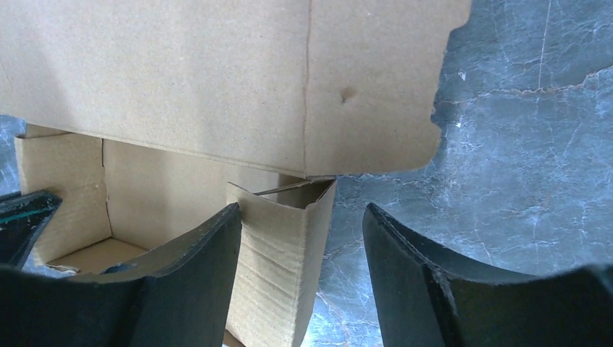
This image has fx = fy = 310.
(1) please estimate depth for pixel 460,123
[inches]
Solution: Somewhere near 6.2 in.
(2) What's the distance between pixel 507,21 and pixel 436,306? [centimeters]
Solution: 14.1 cm
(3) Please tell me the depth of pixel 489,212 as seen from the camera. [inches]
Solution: Close to 6.4 in.
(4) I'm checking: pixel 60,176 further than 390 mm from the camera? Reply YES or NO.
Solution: NO
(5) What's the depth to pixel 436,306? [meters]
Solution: Approximately 0.066 m.
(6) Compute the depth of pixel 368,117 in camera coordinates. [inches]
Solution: Somewhere near 4.4 in.
